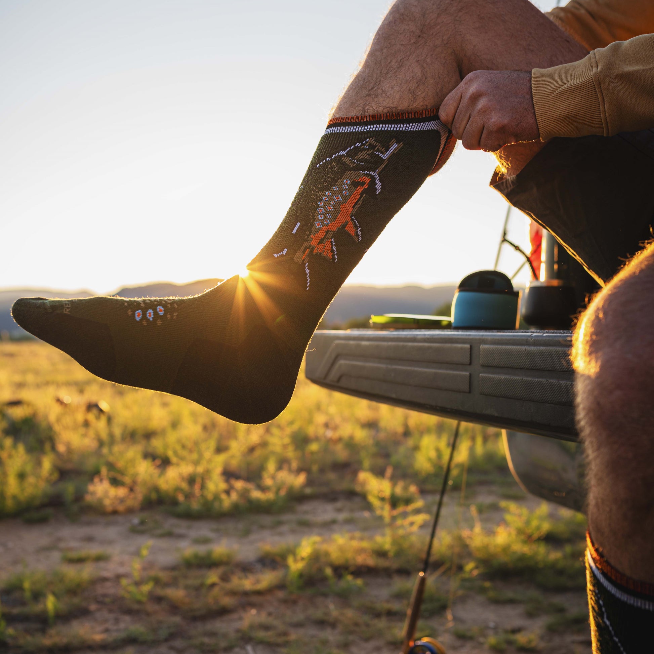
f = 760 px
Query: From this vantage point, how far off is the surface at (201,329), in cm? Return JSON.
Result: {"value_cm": 77.3}
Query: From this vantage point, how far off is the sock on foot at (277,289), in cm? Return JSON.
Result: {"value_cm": 75.0}
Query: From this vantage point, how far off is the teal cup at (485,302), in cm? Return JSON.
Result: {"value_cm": 94.7}
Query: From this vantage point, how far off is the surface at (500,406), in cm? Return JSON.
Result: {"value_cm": 70.9}
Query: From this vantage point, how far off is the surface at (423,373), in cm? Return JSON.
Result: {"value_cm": 80.6}
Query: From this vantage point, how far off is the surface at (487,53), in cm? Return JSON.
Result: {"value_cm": 76.3}
